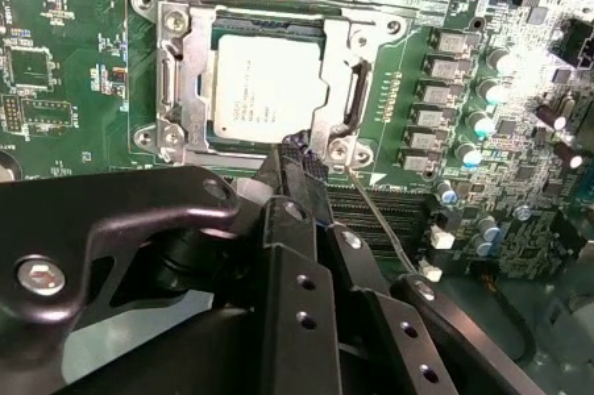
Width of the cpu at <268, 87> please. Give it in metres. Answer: 0.044 m.
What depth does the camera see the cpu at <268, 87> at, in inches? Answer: 7.9 in.
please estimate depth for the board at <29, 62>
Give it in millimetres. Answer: 204 mm.
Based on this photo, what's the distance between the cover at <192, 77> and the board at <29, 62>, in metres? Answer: 0.065 m.
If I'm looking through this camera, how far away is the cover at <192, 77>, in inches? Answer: 7.9 in.
